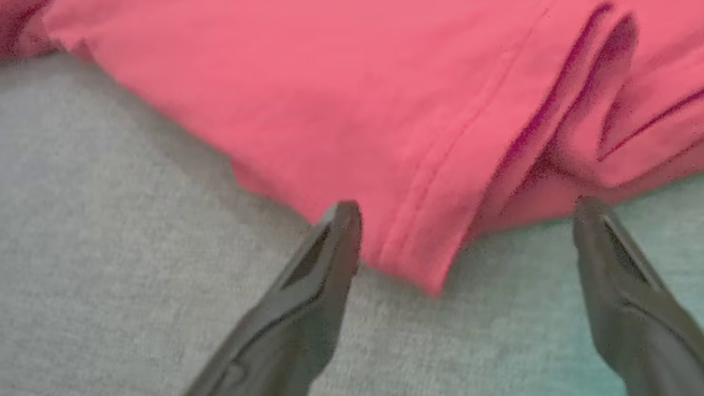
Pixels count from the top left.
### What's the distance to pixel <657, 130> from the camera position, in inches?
4.7 inches

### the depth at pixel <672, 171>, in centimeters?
12.2 centimeters

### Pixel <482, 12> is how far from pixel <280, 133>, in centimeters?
6.5 centimeters

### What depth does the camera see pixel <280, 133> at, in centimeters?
14.4 centimeters

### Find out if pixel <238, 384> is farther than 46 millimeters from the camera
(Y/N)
Y

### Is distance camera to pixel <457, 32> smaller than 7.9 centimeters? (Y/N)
N

